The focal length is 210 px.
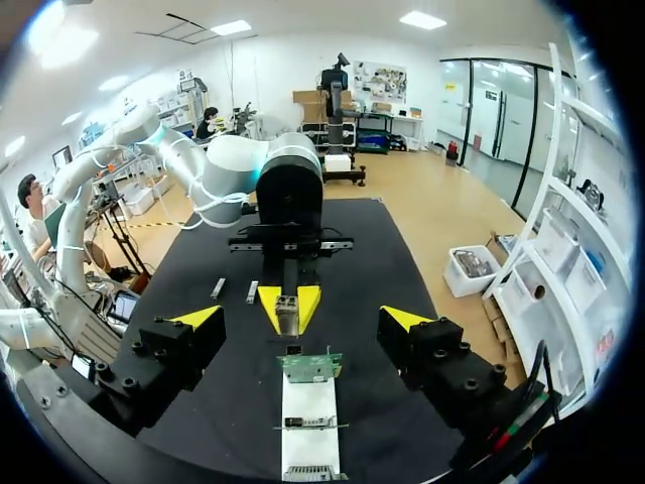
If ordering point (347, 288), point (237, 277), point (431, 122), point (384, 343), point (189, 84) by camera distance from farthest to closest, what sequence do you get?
1. point (431, 122)
2. point (189, 84)
3. point (237, 277)
4. point (347, 288)
5. point (384, 343)

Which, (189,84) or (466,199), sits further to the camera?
(189,84)

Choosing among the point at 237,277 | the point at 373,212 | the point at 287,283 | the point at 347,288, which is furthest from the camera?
the point at 373,212

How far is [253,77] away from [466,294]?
12.654 ft

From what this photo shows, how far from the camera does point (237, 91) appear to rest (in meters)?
2.76

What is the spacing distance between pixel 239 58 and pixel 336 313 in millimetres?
3798

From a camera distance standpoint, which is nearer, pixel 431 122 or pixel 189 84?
pixel 189 84

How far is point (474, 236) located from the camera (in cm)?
160.2

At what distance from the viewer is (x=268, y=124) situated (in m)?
3.14

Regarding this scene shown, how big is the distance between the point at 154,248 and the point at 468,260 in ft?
8.85

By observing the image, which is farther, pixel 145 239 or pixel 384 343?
pixel 145 239

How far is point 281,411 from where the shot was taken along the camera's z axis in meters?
0.24

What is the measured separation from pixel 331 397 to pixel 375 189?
7.664ft

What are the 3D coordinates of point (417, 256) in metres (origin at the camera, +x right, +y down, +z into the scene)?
(0.831, 0.164, 1.479)

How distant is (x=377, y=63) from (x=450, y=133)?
6.445 feet

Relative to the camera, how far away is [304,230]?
0.23 m

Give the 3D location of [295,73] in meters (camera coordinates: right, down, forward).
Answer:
(-0.212, -2.552, 2.632)

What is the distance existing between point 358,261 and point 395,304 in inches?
5.41

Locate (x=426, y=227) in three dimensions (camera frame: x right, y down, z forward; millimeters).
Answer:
(1078, -72, 1743)

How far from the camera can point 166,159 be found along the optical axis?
1.276 feet

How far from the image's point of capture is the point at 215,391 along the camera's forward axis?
254 millimetres

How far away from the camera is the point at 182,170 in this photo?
378 millimetres

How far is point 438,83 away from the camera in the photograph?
2.68 meters
